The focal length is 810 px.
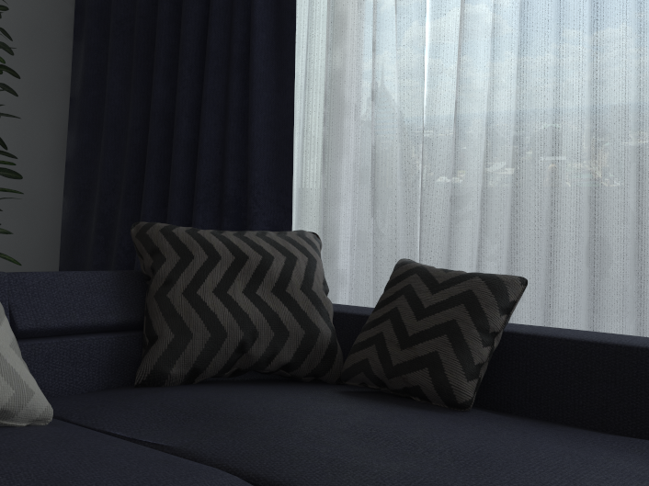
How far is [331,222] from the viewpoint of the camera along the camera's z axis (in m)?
3.26

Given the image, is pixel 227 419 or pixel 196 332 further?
pixel 196 332

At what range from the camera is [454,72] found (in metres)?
2.97

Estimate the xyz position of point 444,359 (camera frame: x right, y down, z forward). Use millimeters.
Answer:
(288, 278, 1976)

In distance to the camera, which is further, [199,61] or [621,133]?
[199,61]

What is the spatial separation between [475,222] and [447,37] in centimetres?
70

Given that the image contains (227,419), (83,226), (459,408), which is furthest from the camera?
(83,226)

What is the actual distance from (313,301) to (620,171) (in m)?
1.08

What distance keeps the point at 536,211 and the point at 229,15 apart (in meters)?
1.70

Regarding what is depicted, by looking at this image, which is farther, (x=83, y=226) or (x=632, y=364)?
(x=83, y=226)

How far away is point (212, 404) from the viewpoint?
6.15 ft

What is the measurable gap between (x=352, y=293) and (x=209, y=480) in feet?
5.90

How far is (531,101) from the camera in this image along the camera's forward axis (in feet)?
8.93

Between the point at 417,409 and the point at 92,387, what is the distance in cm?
83

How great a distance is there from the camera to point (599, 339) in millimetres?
1949

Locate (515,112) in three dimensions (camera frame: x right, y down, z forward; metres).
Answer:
(0.65, -0.45, 2.74)

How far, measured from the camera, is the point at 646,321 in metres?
2.49

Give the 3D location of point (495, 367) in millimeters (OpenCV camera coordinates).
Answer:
(436, 314, 2098)

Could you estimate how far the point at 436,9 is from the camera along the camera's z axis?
2968 millimetres

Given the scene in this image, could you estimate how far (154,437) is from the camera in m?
1.70

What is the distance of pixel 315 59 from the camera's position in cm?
336

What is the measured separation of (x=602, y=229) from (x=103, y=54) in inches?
109

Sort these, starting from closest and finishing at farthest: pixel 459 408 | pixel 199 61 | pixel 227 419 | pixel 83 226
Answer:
pixel 227 419
pixel 459 408
pixel 199 61
pixel 83 226
